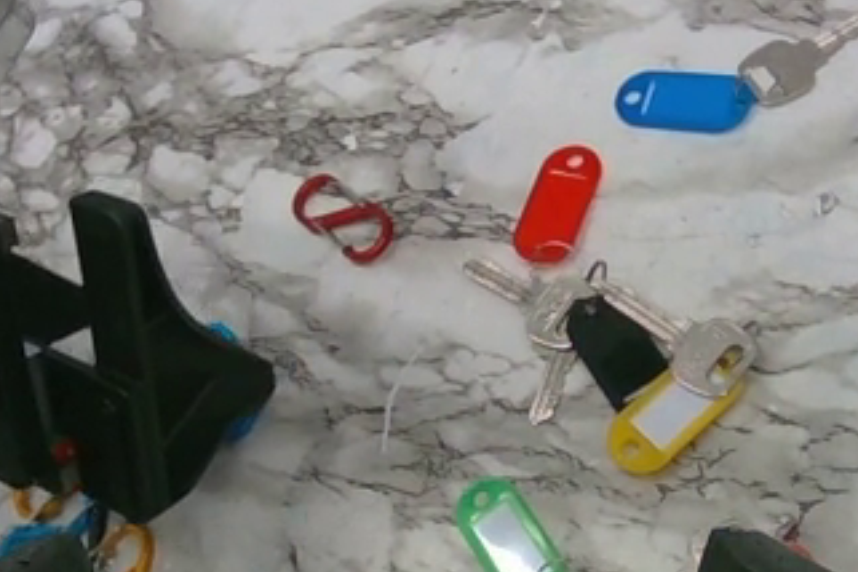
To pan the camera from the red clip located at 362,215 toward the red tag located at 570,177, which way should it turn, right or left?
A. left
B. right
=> B
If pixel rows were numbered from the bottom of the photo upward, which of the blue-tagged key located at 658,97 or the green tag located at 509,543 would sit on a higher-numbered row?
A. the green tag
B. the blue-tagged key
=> B
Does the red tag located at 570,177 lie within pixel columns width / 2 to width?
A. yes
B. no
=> A
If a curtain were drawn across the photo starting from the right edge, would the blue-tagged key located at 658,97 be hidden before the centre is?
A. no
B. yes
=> B
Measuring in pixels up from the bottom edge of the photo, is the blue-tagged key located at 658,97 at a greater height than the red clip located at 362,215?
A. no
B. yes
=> B
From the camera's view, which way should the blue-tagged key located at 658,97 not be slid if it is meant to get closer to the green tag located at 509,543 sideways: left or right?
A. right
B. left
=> A
